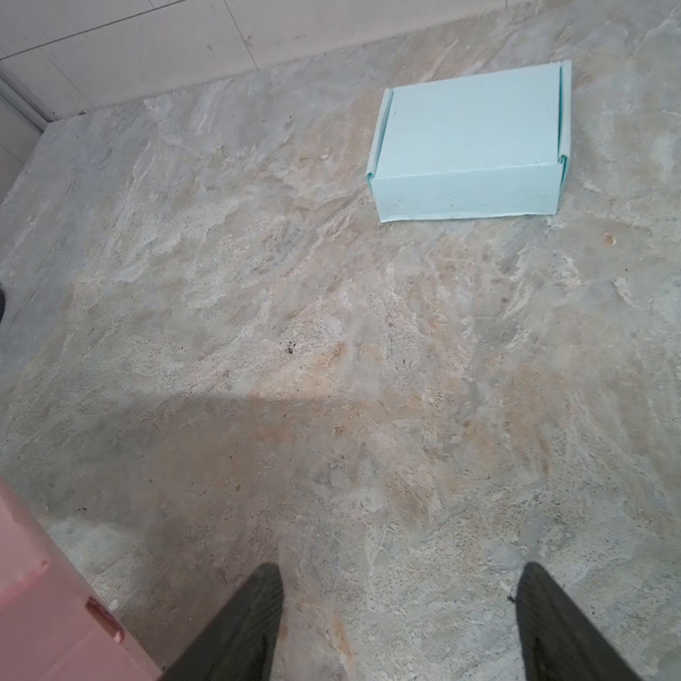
Splitting the image down the middle and listing items per half, on which half's list, left or right, does the light blue box at (470, 152) not appear?
left
With x increasing rightward, is the step dx from the light blue box at (470, 152) to the image centre positive?
no
